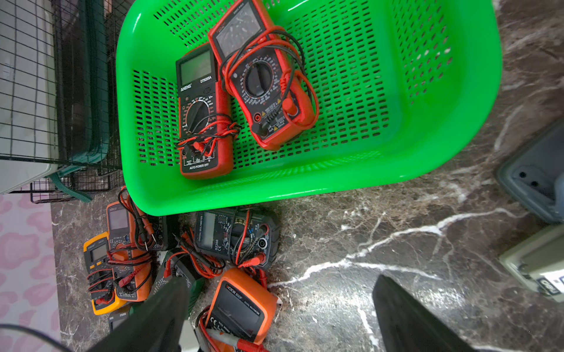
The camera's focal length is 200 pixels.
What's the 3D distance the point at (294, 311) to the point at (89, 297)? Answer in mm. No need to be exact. 547
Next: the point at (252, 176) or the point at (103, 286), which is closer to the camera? point at (252, 176)
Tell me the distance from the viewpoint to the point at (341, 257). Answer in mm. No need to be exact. 242
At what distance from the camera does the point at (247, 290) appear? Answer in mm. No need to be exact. 246
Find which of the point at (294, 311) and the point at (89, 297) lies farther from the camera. point at (89, 297)
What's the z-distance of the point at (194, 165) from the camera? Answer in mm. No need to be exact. 283
